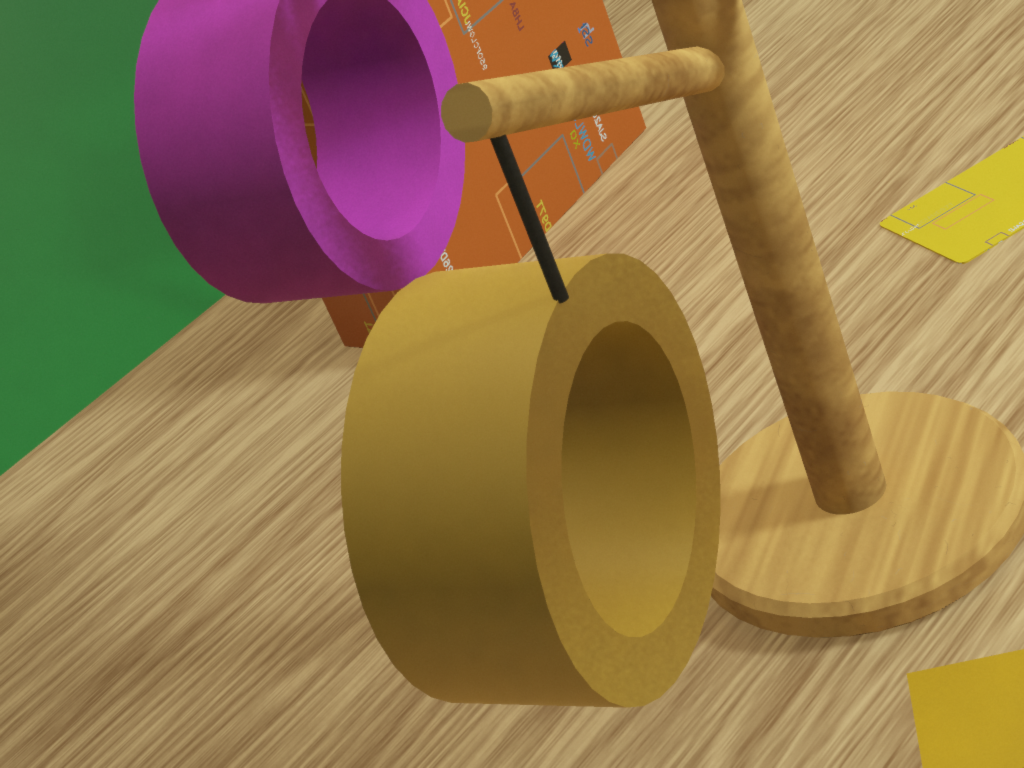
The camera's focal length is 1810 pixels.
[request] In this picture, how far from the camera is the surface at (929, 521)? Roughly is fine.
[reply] Around 545mm
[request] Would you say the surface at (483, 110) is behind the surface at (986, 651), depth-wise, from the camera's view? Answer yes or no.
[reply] No
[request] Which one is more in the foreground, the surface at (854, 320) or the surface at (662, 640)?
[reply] The surface at (662, 640)
